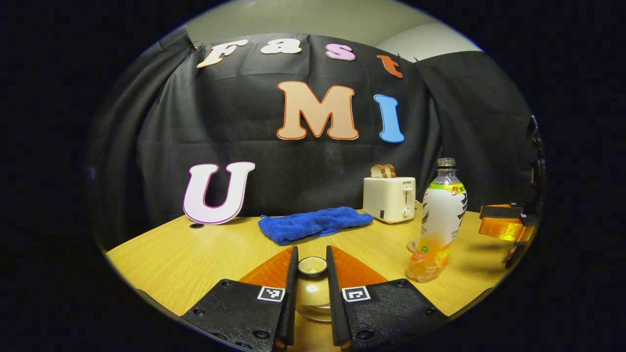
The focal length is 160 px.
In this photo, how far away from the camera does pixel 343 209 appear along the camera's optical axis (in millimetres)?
474

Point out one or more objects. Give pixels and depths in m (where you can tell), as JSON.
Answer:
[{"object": "teacup lid", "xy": [312, 288]}, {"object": "coaster", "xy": [412, 244], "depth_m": 0.252}, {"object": "water bottle", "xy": [436, 220]}]

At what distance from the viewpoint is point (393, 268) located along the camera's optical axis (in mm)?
191

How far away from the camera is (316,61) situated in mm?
624

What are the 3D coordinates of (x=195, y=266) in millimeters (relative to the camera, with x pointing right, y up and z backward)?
(-210, -178, -177)

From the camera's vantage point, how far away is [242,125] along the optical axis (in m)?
0.556

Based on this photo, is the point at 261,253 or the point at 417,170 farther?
the point at 417,170

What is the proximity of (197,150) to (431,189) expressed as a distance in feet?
2.363

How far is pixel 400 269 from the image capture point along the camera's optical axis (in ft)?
0.601

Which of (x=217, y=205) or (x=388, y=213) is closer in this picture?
(x=388, y=213)

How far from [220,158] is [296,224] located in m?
0.427

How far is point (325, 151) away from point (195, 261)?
614mm

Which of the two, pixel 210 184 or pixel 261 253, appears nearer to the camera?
pixel 261 253

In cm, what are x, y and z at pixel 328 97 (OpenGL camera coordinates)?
(7.4, 43.4, -63.9)

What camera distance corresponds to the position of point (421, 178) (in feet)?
2.237

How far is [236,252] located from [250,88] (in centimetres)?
70.4

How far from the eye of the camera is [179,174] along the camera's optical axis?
0.469m

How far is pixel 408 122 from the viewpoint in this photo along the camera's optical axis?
70.2 centimetres
